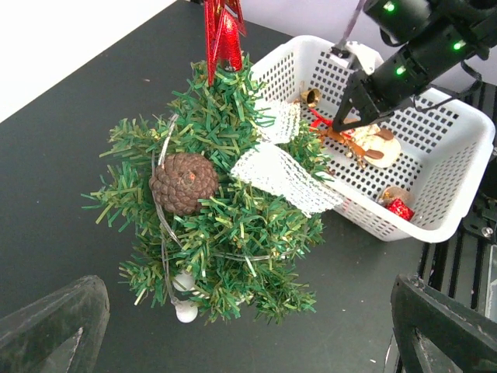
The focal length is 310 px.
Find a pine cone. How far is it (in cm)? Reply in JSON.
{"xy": [185, 179], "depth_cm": 17.5}
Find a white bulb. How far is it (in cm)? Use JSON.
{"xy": [187, 310], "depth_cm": 21.8}
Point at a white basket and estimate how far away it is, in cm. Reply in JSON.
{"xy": [446, 141], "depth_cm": 49.3}
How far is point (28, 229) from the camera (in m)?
0.426
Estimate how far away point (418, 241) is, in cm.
44.7
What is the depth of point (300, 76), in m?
0.575
